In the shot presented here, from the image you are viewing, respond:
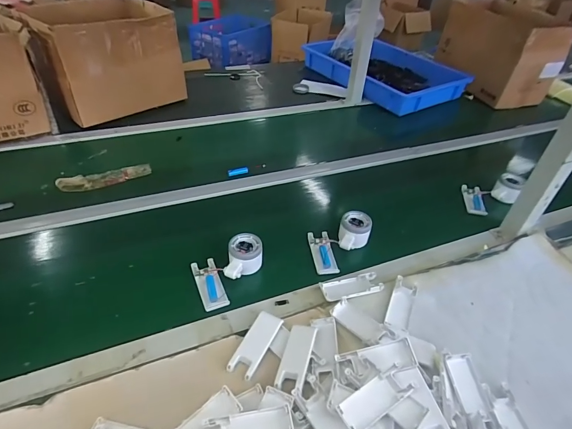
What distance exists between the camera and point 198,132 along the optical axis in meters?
0.987

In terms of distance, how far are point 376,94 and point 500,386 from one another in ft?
3.055

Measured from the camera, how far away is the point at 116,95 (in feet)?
3.279

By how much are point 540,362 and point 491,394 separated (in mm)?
114

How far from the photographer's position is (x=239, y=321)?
1.825ft

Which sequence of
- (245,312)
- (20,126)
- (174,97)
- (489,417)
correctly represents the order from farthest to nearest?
(174,97)
(20,126)
(245,312)
(489,417)

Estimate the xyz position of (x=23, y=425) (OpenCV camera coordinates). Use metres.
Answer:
(-0.319, 0.256, 0.430)

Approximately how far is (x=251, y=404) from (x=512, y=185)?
733mm

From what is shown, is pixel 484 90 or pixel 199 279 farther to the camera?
pixel 484 90

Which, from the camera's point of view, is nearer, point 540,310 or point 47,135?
point 540,310

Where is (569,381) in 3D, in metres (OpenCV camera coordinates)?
(0.413, 0.242, 0.515)

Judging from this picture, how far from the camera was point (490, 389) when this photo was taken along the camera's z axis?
1.604ft

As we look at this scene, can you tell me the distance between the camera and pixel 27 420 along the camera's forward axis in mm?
434

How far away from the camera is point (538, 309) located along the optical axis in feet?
2.001

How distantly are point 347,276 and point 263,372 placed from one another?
0.735 ft

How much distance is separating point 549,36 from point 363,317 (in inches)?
45.48

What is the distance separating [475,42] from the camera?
131.5cm

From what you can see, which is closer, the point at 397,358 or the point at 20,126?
the point at 397,358

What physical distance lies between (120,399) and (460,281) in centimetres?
57.3

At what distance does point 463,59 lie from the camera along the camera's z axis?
1367mm

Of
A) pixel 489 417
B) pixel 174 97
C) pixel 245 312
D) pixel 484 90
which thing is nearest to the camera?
pixel 489 417

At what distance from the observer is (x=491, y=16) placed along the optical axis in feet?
4.125

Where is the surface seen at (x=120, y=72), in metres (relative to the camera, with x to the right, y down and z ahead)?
(-0.459, -0.393, 0.979)
